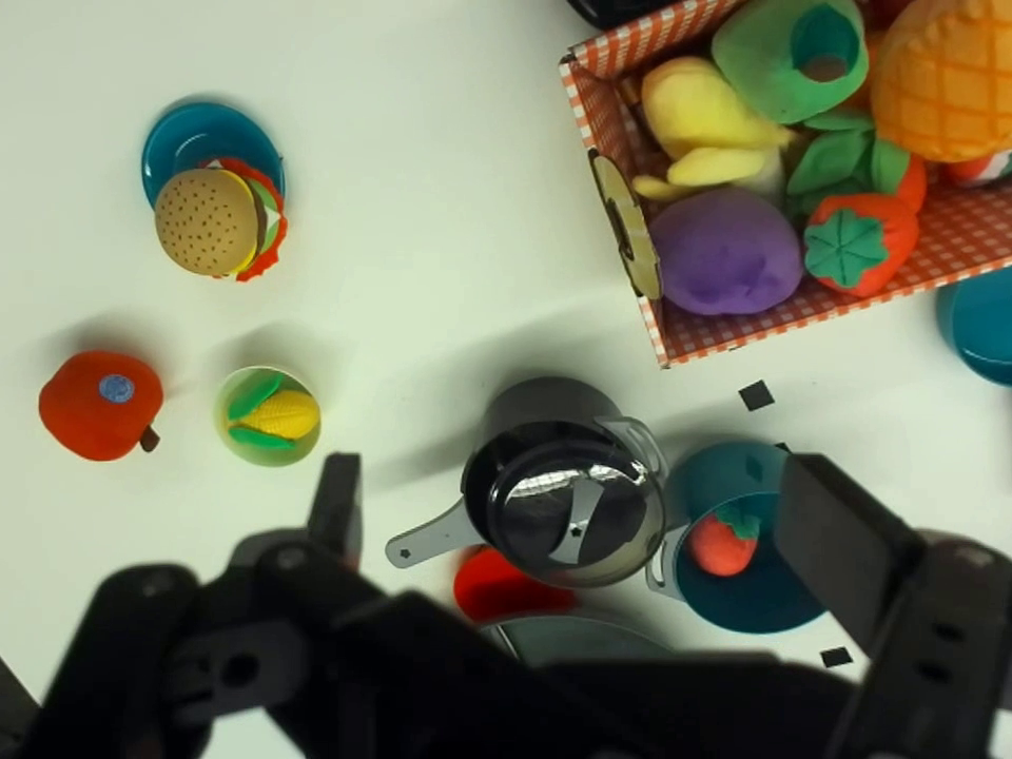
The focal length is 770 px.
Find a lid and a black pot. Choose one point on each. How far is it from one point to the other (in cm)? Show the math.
Lid: pixel (540, 527), depth ≈ 49.6 cm
Black pot: pixel (545, 407), depth ≈ 49.4 cm
Difference in the image plane ≈ 7.7 cm
Depth difference = 49.6 - 49.4 = 0.2 cm
Total distance = √(difference in the image plane² + depth difference²) = √(7.7² + 0.2²) = 7.7 cm
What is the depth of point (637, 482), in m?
0.48
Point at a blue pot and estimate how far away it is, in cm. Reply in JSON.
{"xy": [752, 595], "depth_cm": 55.4}
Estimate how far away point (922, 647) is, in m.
0.09
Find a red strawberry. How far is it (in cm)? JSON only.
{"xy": [720, 545], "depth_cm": 53.9}
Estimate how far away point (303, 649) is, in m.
0.11
